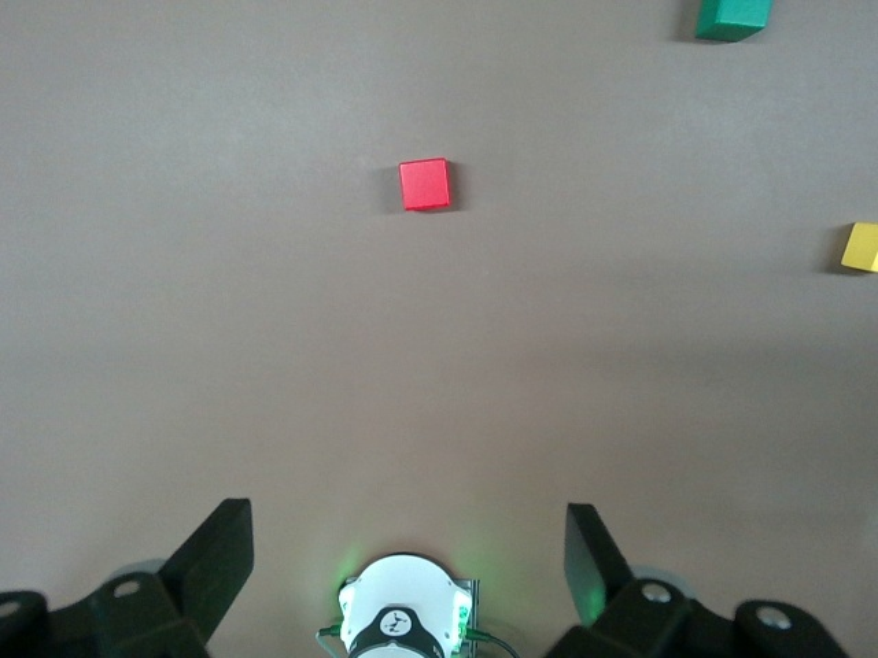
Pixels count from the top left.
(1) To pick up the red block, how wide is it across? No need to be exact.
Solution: 0.05 m, roughly.
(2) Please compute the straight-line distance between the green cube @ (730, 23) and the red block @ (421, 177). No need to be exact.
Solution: Looks like 0.34 m.
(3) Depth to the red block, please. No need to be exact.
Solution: The red block sits about 0.56 m away.
